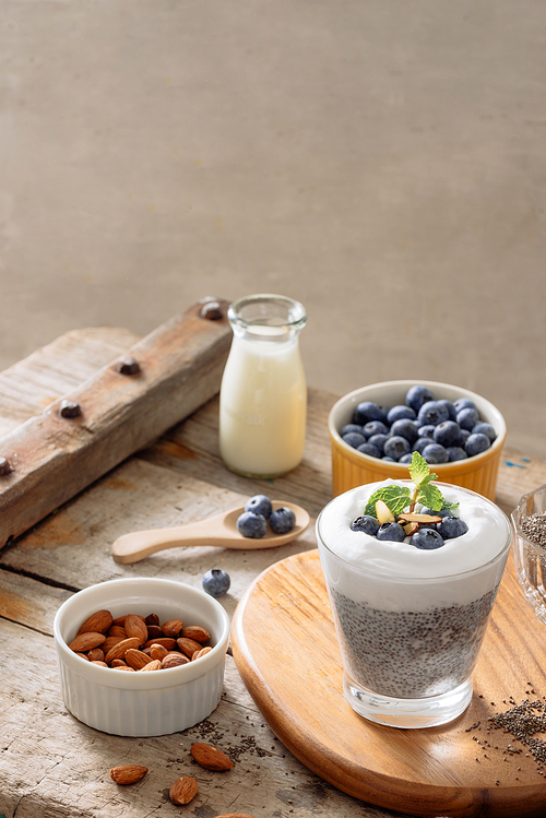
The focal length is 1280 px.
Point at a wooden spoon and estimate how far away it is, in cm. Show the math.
Pixel: (205, 536)
Edge pixels: (111, 547), (308, 521)
Apparent span = sqrt((308 - 111)^2 + (547 - 521)^2) = 199 px
Real span: about 10.5 cm
Distance = focal length * real span / apparent span = 1280 * 10.5 / 199 = 67.5 cm
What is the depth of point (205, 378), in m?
0.833
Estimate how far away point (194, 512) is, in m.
0.714
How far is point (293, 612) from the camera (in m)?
0.620
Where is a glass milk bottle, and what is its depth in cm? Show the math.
Pixel: (263, 389)
Edge pixels: (259, 476), (268, 295)
Apparent span = sqrt((268 - 259)^2 + (476 - 295)^2) = 181 px
Real span: about 10.7 cm
Distance = focal length * real span / apparent span = 1280 * 10.7 / 181 = 75.7 cm
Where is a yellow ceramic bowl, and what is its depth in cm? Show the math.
Pixel: (382, 470)
Edge pixels: (330, 437), (500, 448)
Apparent span = sqrt((500 - 330)^2 + (448 - 437)^2) = 170 px
Real span: about 9.5 cm
Distance = focal length * real span / apparent span = 1280 * 9.5 / 170 = 71.5 cm
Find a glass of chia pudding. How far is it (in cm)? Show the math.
Pixel: (411, 599)
Edge pixels: (404, 727), (430, 476)
Apparent span = sqrt((430 - 404)^2 + (727 - 476)^2) = 252 px
Real span: about 10.6 cm
Distance = focal length * real span / apparent span = 1280 * 10.6 / 252 = 53.8 cm
